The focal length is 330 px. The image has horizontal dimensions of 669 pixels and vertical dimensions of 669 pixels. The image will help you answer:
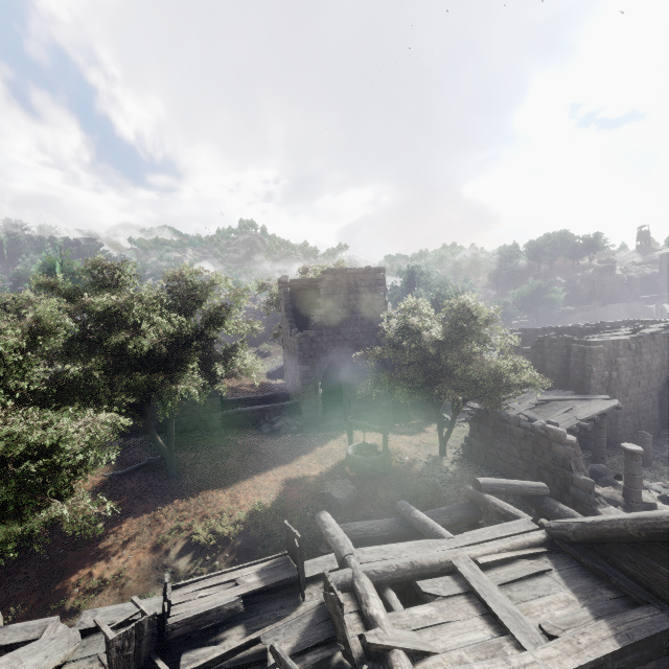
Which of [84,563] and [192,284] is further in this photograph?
[192,284]

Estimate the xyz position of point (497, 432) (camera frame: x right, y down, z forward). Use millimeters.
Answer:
(6837, 4111, 14070)

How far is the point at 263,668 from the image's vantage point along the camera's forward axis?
15.3 ft

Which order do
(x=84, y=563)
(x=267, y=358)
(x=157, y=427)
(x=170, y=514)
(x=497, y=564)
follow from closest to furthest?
(x=497, y=564) < (x=84, y=563) < (x=170, y=514) < (x=157, y=427) < (x=267, y=358)

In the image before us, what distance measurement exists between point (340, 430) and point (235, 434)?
5.75 m

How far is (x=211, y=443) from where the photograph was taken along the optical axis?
16.0m

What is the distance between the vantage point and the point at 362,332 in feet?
69.9

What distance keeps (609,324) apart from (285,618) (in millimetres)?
41152

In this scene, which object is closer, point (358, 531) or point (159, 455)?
point (358, 531)

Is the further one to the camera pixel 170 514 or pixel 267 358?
pixel 267 358

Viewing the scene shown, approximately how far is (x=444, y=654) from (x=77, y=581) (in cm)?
976

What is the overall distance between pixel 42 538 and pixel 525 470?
14.4 meters

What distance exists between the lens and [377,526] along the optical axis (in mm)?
8977

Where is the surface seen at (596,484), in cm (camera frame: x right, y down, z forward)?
(1044, 598, 1334)

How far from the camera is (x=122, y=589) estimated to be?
8984 mm

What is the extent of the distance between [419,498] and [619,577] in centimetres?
713

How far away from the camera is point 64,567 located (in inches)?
374

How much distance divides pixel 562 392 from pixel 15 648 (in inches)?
879

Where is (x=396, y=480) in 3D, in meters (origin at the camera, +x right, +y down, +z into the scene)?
(2.60, 6.10, 13.99)

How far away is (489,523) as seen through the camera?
11.6 metres

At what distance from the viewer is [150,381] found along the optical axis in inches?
427

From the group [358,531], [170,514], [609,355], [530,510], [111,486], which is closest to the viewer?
[358,531]

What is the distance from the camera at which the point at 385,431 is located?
14.2 m
